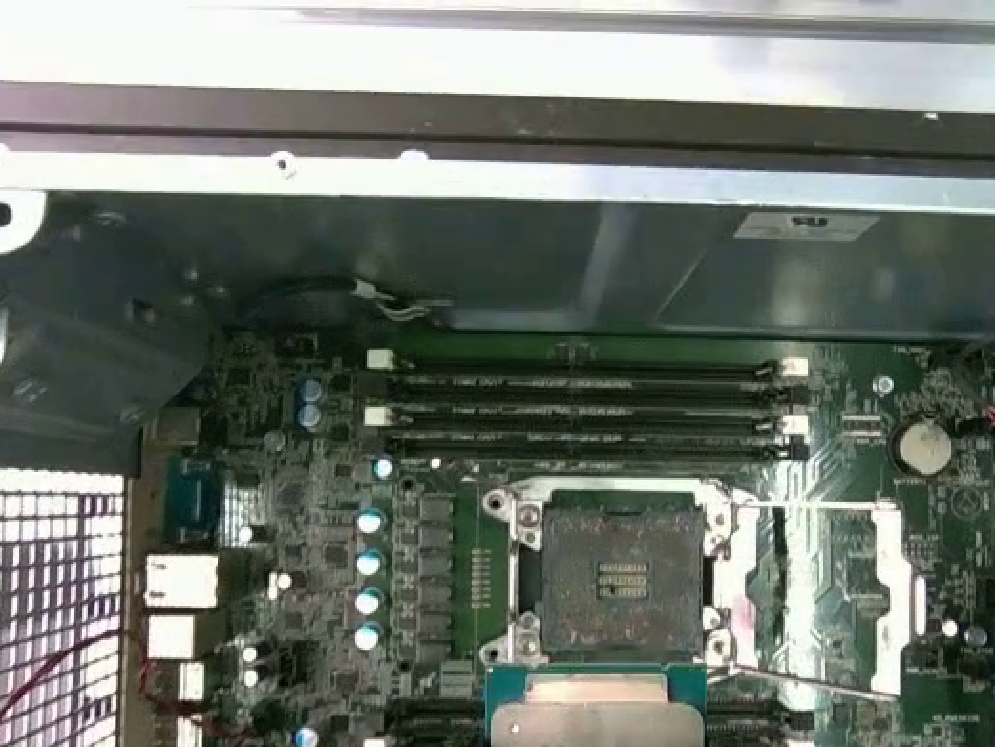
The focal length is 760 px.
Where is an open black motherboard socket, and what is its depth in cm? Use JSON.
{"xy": [610, 572], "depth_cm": 27.9}
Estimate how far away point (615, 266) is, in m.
0.205
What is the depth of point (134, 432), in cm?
23.9
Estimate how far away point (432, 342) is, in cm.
28.2
